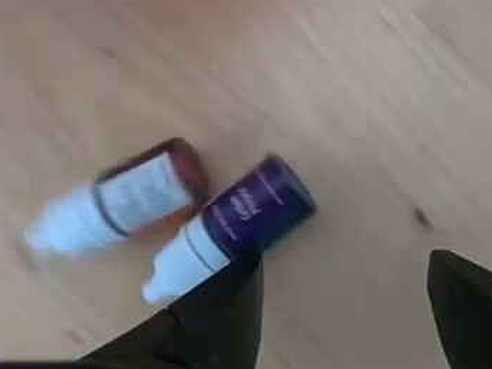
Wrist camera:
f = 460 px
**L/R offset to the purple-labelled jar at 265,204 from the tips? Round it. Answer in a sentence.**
Lining my fingers up with the purple-labelled jar at 265,204 takes a sideways move of 2 cm to the left.

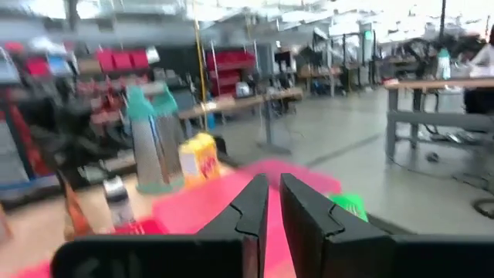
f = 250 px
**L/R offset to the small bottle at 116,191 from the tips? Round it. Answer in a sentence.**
Lining my fingers up with the small bottle at 116,191 takes a sideways move of 23 cm to the left.

